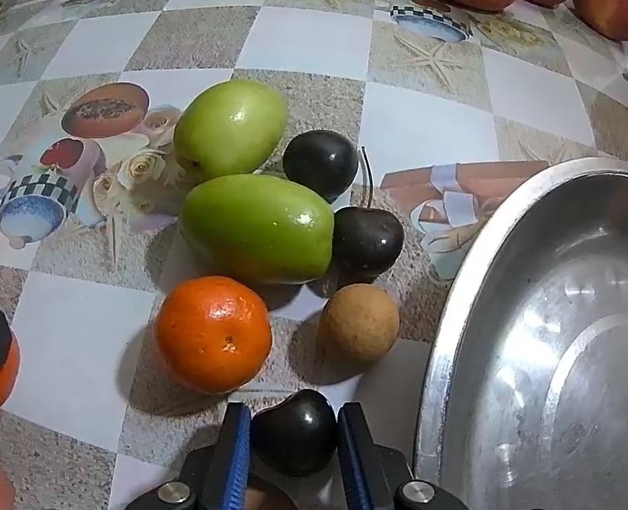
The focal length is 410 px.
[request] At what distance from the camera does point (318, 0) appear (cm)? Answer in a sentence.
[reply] Along the camera's viewing axis, point (318, 0) is 22.8 centimetres out.
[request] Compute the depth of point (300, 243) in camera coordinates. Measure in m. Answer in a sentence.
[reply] Measured from the camera, point (300, 243) is 0.128 metres away.
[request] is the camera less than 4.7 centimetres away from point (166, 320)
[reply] No
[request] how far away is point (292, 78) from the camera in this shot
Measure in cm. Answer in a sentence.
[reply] Point (292, 78) has a depth from the camera of 19.4 centimetres.
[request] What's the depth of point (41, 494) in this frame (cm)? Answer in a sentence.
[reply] From the viewpoint of this photo, point (41, 494) is 11.2 centimetres away.
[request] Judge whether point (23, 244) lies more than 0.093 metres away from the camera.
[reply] Yes
